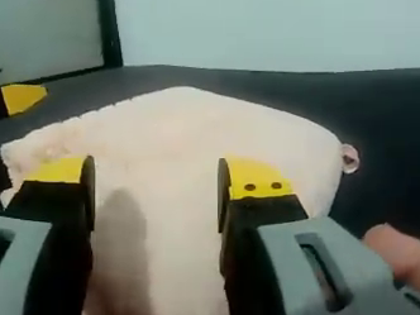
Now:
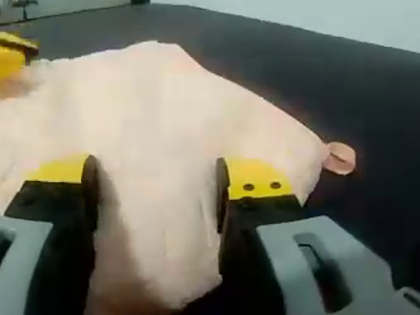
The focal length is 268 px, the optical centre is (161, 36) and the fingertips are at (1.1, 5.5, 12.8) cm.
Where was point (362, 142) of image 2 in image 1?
[365, 140]
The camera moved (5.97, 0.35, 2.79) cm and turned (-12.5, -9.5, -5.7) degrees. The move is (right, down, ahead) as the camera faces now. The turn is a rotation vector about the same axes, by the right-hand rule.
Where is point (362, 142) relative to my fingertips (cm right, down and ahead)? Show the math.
In image 1: (365, 140)
Lens distortion: too large to triangulate
Depth ~ 14.5 cm
Right of the camera ~ 14.8 cm
Down from the camera ~ 7.8 cm
Offset = (right, down, depth) - fingertips = (14.8, 7.8, 14.5) - (1.1, 5.5, 12.8) = (13.7, 2.3, 1.7) cm
Between the fingers? no
